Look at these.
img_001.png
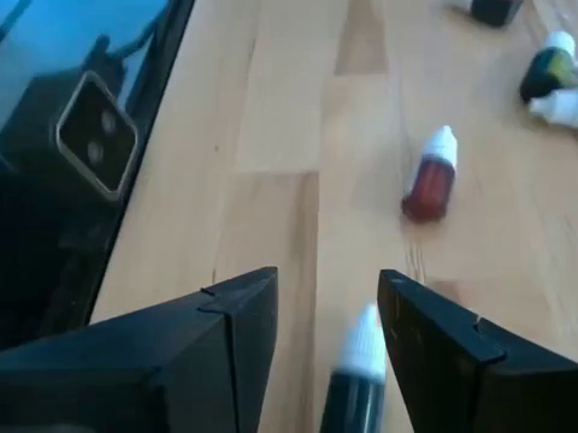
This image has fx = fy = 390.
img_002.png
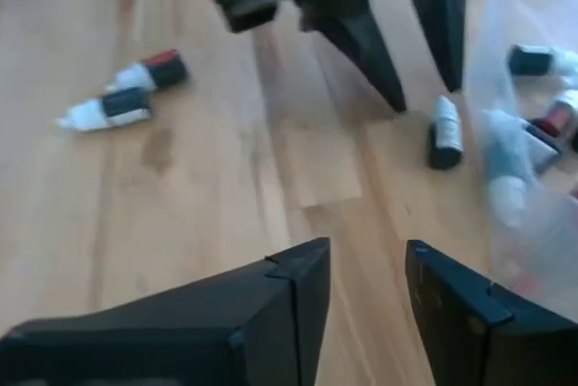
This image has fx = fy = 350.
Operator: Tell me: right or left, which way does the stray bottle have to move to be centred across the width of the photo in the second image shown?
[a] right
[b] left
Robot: a
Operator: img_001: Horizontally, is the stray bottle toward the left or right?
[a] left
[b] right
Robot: b
